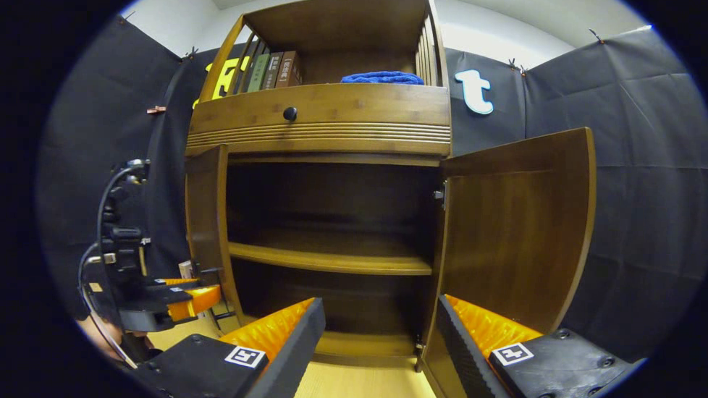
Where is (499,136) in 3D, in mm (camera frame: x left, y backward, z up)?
(-657, -869, 326)

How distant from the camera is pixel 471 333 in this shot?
85 millimetres

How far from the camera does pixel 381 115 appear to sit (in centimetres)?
36.6

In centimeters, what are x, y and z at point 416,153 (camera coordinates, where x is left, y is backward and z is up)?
(-10.2, -36.4, 8.6)

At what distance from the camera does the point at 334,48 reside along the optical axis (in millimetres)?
696

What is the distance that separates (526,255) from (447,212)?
200 mm

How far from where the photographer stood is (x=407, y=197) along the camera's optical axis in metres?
0.728

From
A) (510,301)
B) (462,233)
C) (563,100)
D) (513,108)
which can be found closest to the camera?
(510,301)

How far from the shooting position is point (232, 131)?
14.94 inches

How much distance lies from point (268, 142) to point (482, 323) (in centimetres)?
40.2

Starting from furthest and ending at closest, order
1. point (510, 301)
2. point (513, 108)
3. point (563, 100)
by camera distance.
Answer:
point (513, 108)
point (563, 100)
point (510, 301)

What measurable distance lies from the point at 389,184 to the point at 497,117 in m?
0.683

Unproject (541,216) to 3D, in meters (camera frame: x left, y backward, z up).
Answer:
(-0.151, -0.143, -0.017)

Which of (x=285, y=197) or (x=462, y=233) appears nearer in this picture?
(x=462, y=233)

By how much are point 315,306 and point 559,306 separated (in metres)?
0.180

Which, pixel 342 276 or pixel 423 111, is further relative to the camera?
pixel 342 276

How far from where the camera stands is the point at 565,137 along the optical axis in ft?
0.358

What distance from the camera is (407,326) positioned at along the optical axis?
560mm

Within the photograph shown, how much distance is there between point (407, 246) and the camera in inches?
21.65

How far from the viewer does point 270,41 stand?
23.40 inches

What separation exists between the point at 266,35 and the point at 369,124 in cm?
61.3

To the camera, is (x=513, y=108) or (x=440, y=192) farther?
(x=513, y=108)

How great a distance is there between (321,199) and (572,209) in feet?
2.229
